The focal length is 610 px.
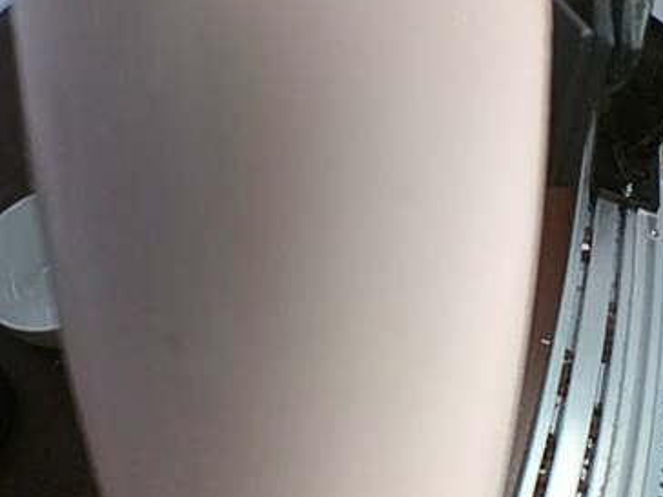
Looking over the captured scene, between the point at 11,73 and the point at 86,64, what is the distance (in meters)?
0.661

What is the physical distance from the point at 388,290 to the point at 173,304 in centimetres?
1.5

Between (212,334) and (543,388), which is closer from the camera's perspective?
(212,334)

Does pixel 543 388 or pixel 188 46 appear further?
pixel 543 388

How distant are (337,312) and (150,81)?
0.019 meters

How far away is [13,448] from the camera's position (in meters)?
0.352

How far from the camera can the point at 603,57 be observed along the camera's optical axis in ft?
0.400

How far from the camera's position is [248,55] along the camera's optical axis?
0.114 ft

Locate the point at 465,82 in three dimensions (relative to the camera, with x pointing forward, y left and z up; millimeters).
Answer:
(38, -9, 11)

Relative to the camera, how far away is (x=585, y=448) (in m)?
0.381

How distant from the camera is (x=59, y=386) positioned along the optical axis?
383 mm

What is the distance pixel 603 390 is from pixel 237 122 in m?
0.440

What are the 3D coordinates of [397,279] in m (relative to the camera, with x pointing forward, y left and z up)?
(0.041, -0.004, -0.002)

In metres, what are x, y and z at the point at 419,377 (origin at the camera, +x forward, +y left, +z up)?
(0.043, -0.006, -0.009)

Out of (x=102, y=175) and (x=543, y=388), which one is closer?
(x=102, y=175)

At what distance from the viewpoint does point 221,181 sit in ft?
0.123

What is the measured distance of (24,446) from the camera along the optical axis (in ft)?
1.164

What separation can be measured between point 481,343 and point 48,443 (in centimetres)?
38.9

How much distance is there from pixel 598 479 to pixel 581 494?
15 millimetres

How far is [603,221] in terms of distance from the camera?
0.508m

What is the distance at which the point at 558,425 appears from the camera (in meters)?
0.393
